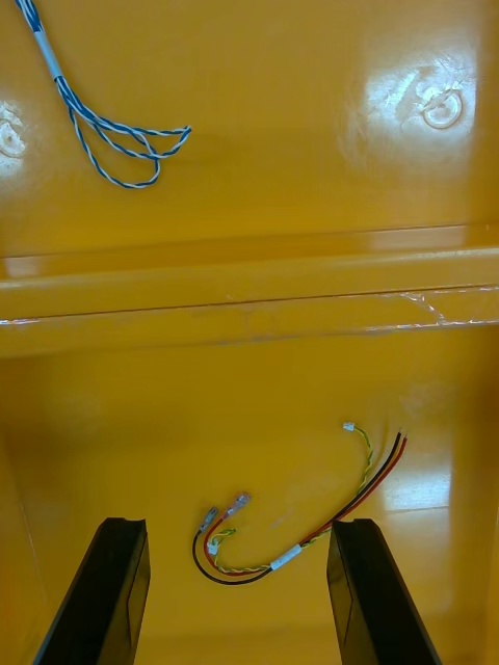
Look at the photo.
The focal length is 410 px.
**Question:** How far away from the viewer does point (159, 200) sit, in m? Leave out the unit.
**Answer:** 0.206

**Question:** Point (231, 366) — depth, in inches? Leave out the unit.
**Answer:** 9.1

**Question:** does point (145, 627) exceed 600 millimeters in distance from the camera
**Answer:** no

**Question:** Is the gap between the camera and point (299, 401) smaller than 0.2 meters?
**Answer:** no

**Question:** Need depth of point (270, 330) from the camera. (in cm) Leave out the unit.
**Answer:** 16.0

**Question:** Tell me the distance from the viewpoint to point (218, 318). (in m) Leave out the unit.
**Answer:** 0.158

